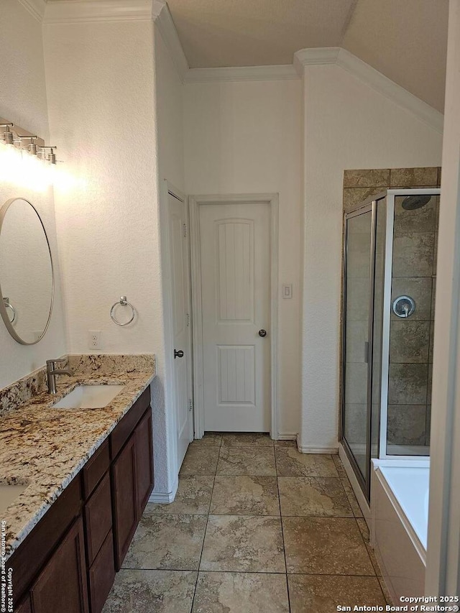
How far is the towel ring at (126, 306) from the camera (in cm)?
244.9
